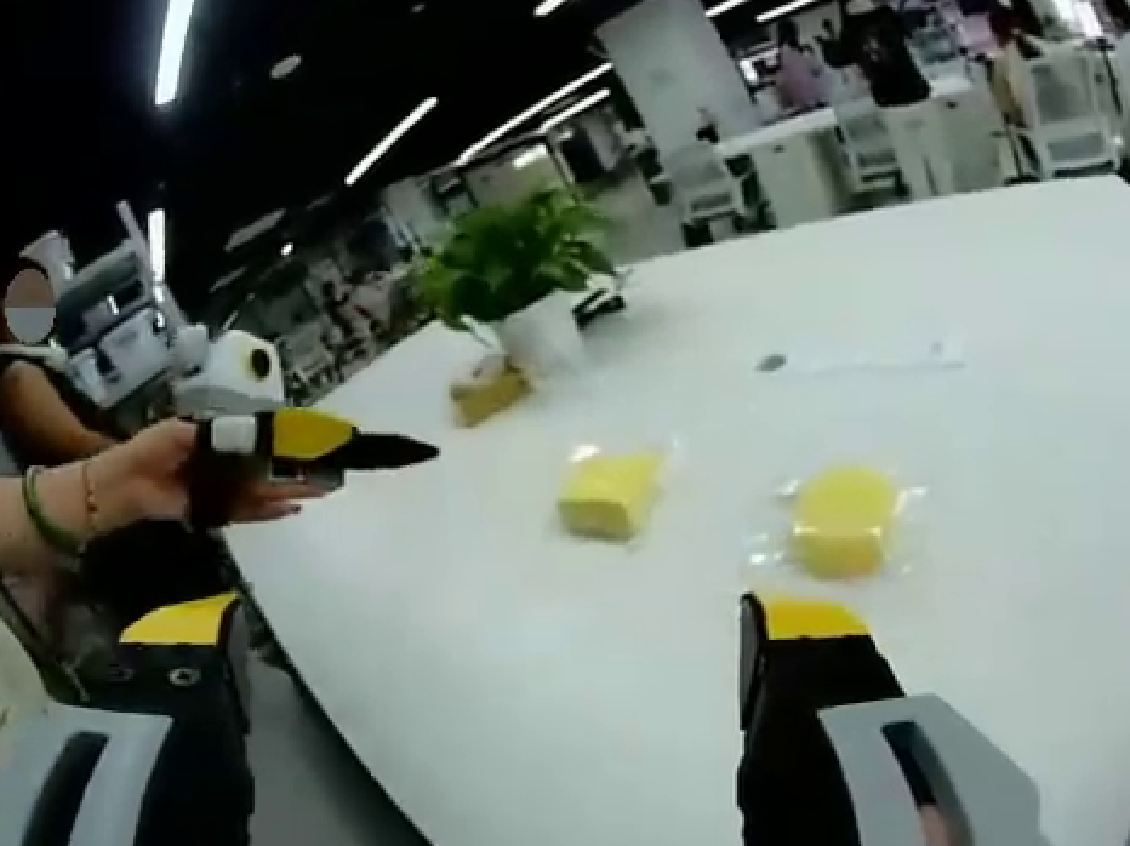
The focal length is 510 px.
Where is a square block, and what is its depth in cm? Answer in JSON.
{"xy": [612, 493], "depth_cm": 44.9}
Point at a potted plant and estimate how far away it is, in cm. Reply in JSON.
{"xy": [512, 267], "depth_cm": 82.4}
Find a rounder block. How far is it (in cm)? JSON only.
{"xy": [845, 519], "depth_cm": 27.4}
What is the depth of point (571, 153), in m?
5.283
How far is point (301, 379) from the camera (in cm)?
539.6
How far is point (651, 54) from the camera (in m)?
4.656
